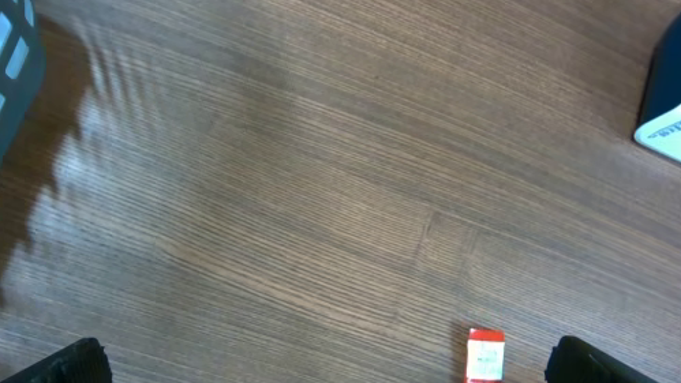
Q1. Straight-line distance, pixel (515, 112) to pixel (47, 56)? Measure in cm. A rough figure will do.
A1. Around 33cm

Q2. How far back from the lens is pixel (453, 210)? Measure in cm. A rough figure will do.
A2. Around 32cm

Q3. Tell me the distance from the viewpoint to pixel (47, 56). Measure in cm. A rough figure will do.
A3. Around 29cm

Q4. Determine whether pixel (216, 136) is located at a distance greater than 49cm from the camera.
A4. No

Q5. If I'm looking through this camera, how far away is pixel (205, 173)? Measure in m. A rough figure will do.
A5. Around 0.29m

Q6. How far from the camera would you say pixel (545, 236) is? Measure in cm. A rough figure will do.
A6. Around 33cm

